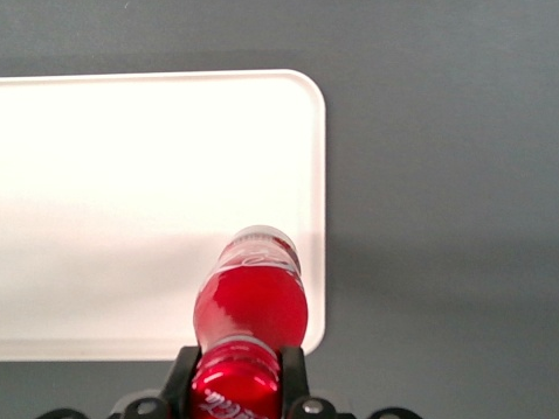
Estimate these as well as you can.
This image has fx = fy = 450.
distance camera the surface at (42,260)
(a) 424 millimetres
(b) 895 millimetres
(a) 424 millimetres
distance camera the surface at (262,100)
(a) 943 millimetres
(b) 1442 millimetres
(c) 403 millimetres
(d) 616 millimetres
(c) 403 millimetres
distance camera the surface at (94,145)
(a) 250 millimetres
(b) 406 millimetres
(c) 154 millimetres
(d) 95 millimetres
(b) 406 millimetres
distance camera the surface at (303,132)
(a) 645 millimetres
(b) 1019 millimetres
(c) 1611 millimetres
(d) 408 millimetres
(d) 408 millimetres
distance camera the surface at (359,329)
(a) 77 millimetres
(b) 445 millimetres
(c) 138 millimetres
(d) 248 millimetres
(b) 445 millimetres
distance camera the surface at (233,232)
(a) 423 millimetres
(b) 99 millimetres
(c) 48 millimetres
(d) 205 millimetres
(a) 423 millimetres
